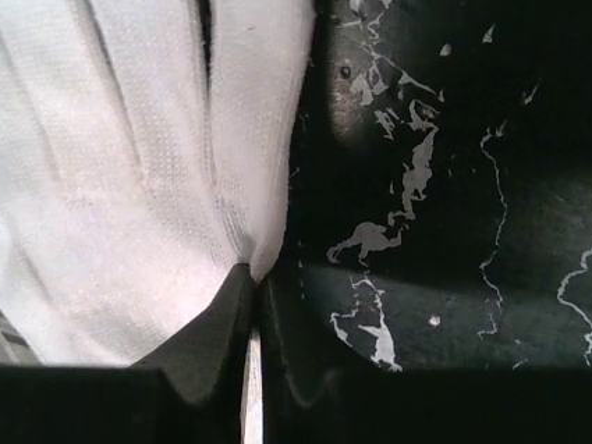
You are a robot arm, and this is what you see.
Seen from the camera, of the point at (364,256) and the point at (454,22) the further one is the point at (364,256).
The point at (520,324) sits 14 cm from the camera.
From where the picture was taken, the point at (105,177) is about 15 cm away.
